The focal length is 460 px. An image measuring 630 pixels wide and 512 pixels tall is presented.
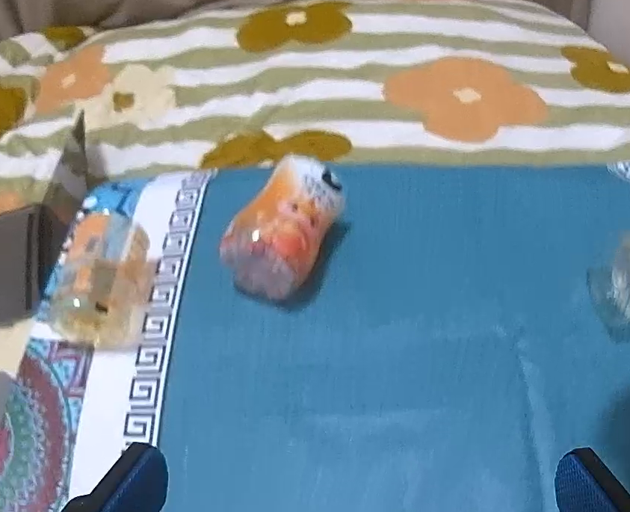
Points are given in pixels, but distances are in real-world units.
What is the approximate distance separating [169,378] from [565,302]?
274 millimetres

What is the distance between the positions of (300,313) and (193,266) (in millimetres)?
94

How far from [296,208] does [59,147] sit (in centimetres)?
74.4

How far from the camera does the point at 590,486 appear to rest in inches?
3.03

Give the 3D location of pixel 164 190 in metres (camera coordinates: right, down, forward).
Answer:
(-0.135, -0.061, 0.397)

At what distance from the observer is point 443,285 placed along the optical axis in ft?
1.000

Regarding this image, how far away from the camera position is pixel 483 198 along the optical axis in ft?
1.164

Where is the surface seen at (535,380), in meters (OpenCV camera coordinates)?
(0.135, 0.075, 0.253)

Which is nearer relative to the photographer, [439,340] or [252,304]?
[439,340]

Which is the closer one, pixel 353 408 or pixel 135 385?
pixel 353 408

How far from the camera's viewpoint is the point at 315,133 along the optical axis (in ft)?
2.400

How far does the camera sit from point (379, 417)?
0.252m

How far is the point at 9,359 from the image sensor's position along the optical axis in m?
0.528

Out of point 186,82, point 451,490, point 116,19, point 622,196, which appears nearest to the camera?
point 451,490

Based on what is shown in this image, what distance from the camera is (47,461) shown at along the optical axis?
0.249 m

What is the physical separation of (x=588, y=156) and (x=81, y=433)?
2.480 ft

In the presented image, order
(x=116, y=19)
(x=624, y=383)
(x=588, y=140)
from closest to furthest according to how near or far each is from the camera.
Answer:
(x=624, y=383) < (x=588, y=140) < (x=116, y=19)

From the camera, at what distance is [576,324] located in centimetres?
27.4

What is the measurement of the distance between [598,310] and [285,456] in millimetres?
233

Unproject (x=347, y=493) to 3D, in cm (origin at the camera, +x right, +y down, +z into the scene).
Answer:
(1.6, 12.8, 22.5)

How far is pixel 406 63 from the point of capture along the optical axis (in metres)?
0.842

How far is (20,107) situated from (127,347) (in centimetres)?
103.2

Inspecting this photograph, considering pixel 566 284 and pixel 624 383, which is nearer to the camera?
pixel 624 383
